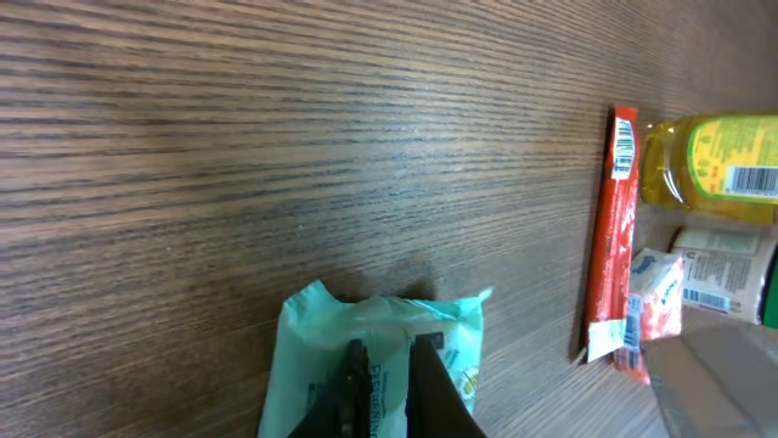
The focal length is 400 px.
What move in the plane normal to the approach direction makes the tool tip face the wipes pack head-on? (in cm) Reply in plain English. Answer: 1.6cm left and 0.4cm up to line up with the wipes pack.
Left or right of the gripper: the barcode located at (625, 140)? Answer in a sentence. Answer: I'm going with right.
How much more forward travel do the fingers need to be level with the wipes pack? (in cm) Answer in a sentence. Answer: I'd say 0.9cm.
up/down in my cam frame to face the barcode located at (625, 140)
Tell me briefly. Answer: Needs to go up.
